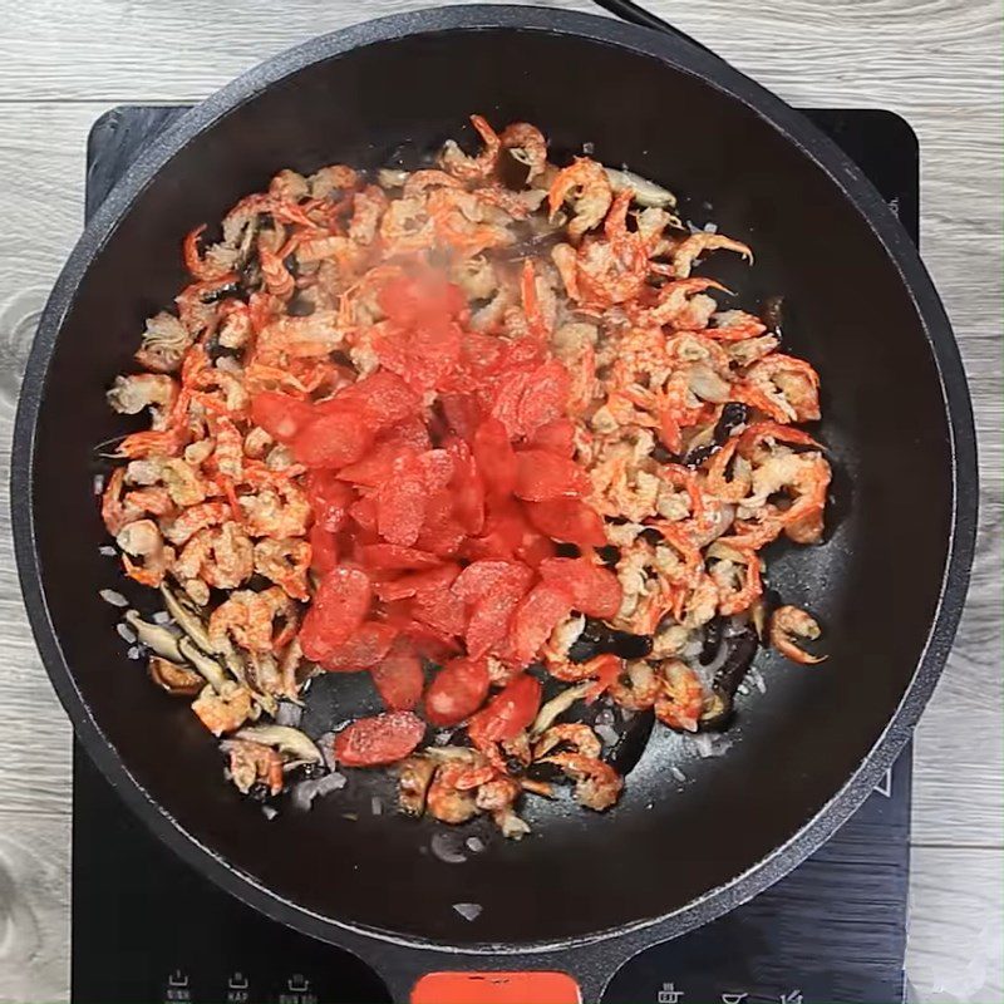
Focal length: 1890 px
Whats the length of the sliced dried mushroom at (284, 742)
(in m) 0.026 m.
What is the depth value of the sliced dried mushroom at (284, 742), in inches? 22.5 in.
